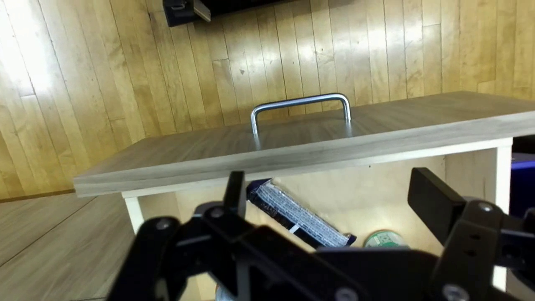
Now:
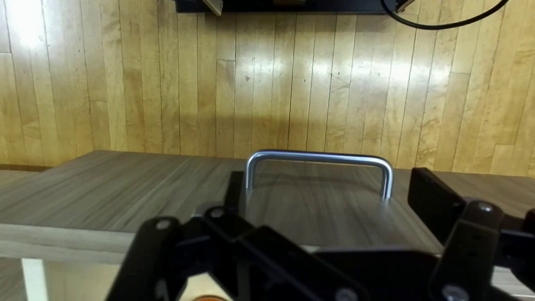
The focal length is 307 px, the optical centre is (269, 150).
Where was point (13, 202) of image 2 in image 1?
[116, 161]
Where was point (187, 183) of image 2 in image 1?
[216, 137]
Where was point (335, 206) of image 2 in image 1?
[314, 127]
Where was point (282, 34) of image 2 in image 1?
[264, 25]
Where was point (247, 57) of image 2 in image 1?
[238, 52]
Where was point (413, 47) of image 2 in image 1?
[383, 10]
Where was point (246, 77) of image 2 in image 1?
[241, 71]
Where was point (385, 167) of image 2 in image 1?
[344, 100]
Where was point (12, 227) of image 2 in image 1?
[125, 169]
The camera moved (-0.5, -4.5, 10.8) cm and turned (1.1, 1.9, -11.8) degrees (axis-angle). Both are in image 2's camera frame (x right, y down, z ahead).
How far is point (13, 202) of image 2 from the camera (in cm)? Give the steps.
Same point in image 1: (116, 161)
Lens distortion: small
With the camera's turn undone = (116, 161) rotated by (-1.1, -1.9, 11.8) degrees = (104, 134)
Parallax in x = 104 - 13 = 91 px
Pixels from centre = 104 - 269 = -165 px
Depth = (focal length * move right - pixels from centre * move ahead) / parallax = (307 * (-0.5) - (-165) * 10.8) / 91 = (-153.5 - (-1782)) / 91 = 1628.5 / 91 = 17.9 cm
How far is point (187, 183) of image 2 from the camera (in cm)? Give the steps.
Same point in image 1: (216, 137)
Lens distortion: small
With the camera's turn undone = (216, 137) rotated by (-1.1, -1.9, 11.8) degrees = (209, 131)
Parallax in y = 131 - 183 = -52 px
Pixels from centre = 131 - 150 = -19 px
Depth = (focal length * move down - pixels from centre * move ahead) / parallax = (307 * (-4.5) - (-19) * 10.8) / (-52) = (-1381.5 - (-205.2)) / (-52) = -1176.3 / (-52) = 22.6 cm
